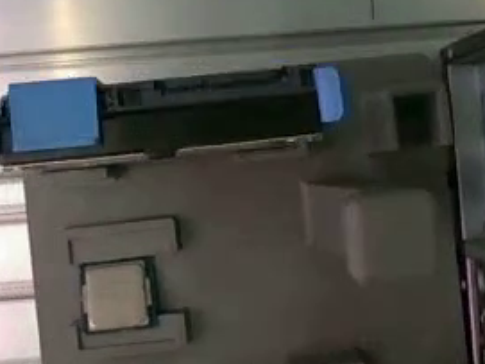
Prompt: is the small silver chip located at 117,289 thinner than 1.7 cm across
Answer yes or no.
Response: no

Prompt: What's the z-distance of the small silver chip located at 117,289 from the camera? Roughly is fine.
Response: 35 cm

